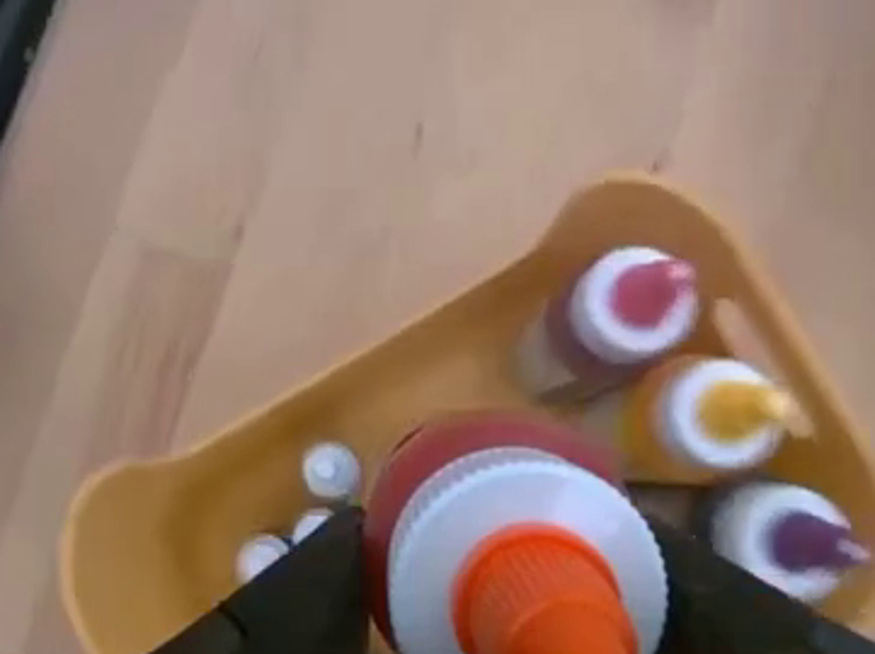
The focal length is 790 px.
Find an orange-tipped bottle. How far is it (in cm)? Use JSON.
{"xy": [515, 597], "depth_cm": 6.9}
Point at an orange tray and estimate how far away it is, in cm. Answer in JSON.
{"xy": [146, 555], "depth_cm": 24.3}
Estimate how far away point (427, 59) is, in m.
0.291
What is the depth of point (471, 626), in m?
0.073
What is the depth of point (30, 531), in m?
0.271
